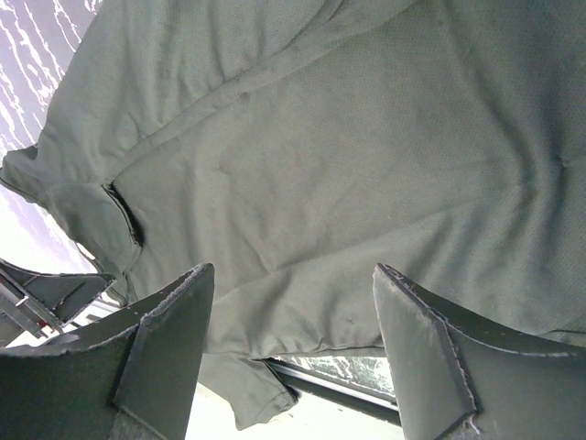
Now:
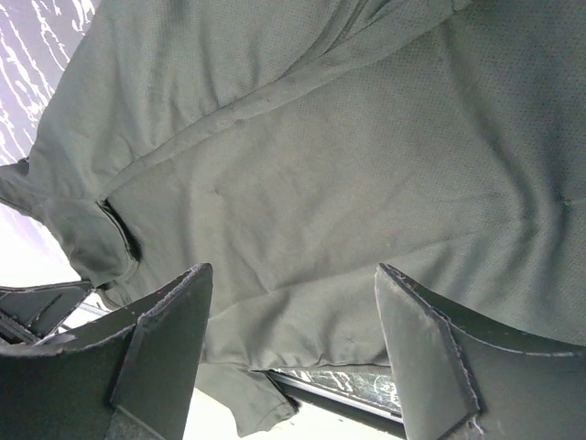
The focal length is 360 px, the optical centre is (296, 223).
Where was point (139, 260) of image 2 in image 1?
[142, 246]
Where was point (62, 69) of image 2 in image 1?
[73, 50]
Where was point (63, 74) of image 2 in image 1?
[74, 55]
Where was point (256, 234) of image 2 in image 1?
[259, 212]
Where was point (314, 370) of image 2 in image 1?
[314, 356]
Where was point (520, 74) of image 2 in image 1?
[518, 33]
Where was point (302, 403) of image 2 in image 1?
[302, 393]
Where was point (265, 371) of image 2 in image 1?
[265, 360]
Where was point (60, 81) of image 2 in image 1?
[71, 61]
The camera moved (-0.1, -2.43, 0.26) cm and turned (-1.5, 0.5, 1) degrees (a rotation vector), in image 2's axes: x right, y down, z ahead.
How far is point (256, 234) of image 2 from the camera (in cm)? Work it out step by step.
Match in image 1: (259, 212)
Lens distortion: small
Without the rotation = (259, 212) rotated by (1.5, -0.5, -1) degrees = (256, 203)
Shift in y = 203 - 234 = -31 px
Pixels from centre = 203 - 223 = -20 px
Depth = (focal length * move down - pixels from centre * move ahead) / shift = (360 * (-2.43) - (-20) * 0.26) / (-31) = (-874.8 - (-5.2)) / (-31) = -869.6 / (-31) = 28.1 cm
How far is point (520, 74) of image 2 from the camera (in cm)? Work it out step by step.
Match in image 1: (518, 33)
Lens distortion: small
Without the rotation = (518, 33) rotated by (1.5, -0.5, -1) degrees = (513, 18)
Shift in y = 18 - 74 = -56 px
Pixels from centre = 18 - 223 = -205 px
Depth = (focal length * move down - pixels from centre * move ahead) / shift = (360 * (-2.43) - (-205) * 0.26) / (-56) = (-874.8 - (-53.3)) / (-56) = -821.5 / (-56) = 14.7 cm
